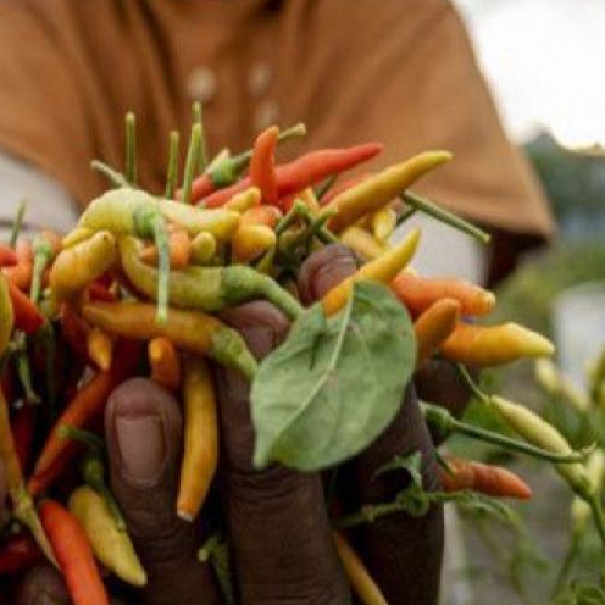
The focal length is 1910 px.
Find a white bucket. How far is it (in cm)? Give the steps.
Position in the image: (594, 329)
Opposite edges: (586, 390), (592, 282)
Span in the image = √((592 − 586)² + (390 − 282)²) = 108 px
True span ≈ 26.7 cm
Depth = focal length × true span / span in the image = 1910 × 26.7 / 108 = 472.2 cm
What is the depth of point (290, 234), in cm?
228.9
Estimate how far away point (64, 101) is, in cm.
300.1
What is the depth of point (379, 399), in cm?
216.2
